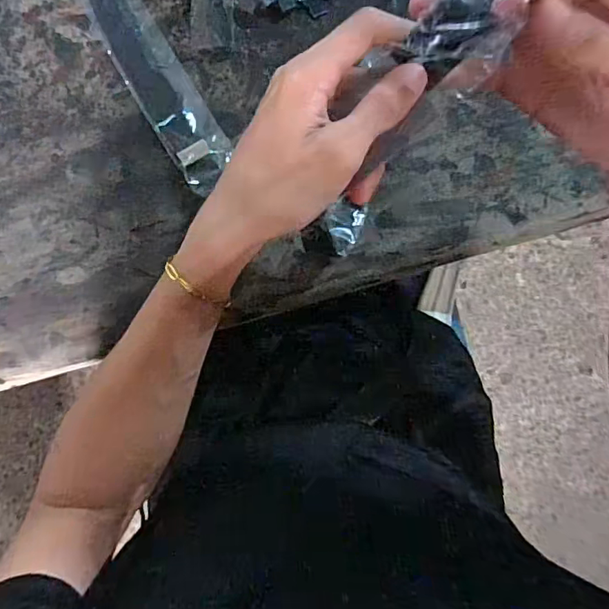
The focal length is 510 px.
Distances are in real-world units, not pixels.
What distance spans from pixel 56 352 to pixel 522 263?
1.035 metres

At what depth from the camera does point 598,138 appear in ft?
0.834

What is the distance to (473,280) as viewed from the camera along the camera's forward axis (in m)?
1.203

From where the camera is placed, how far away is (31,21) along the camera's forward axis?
1.298ft

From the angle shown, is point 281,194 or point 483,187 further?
point 483,187

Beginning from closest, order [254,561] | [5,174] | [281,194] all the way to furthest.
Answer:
[281,194]
[254,561]
[5,174]

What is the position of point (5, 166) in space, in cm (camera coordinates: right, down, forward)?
(-25.9, -11.9, 40.4)

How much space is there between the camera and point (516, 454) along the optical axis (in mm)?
1269

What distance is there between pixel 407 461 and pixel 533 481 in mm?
974

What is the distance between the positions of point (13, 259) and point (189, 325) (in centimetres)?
22.3

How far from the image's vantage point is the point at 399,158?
41.9 centimetres

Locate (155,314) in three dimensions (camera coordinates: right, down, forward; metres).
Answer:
(-0.084, 0.003, 0.285)

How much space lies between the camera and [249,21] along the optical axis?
398 mm

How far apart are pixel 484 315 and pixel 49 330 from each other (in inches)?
39.57

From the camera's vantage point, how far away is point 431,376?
473mm

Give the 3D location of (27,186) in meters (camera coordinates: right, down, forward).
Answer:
(-0.240, -0.102, 0.408)

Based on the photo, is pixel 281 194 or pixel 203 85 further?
pixel 203 85

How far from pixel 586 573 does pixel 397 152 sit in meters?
1.130

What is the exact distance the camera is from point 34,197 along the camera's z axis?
410 mm

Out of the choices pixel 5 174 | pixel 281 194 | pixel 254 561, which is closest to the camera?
pixel 281 194

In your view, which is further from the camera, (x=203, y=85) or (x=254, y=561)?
(x=203, y=85)

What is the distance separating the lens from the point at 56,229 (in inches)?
16.36

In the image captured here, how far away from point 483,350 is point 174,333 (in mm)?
1048
